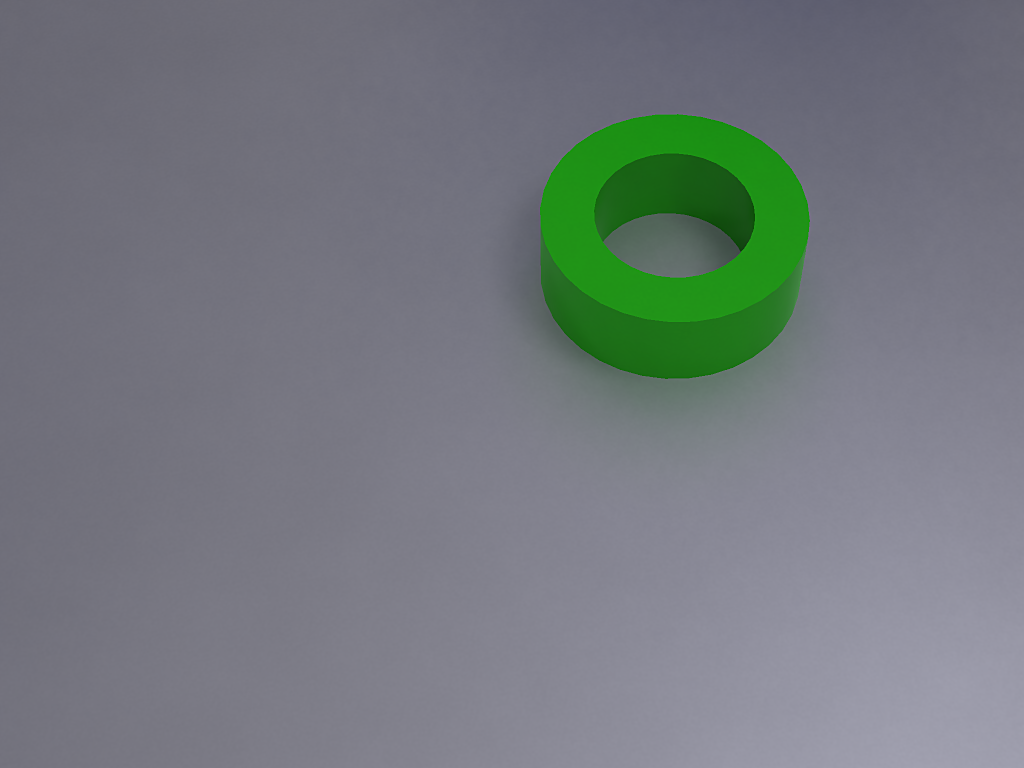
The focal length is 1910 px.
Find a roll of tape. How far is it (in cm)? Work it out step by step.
Position in the image: (683, 183)
Edge pixels: (541, 246), (806, 246)
Apparent size = 806 - 541 = 265 px
Real size ≈ 5.2 cm
Depth = focal length · real size / apparent size = 1910 · 5.2 / 265 = 37.5 cm
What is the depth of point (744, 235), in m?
0.393
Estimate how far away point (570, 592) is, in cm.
35.3
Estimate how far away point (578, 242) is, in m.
0.376
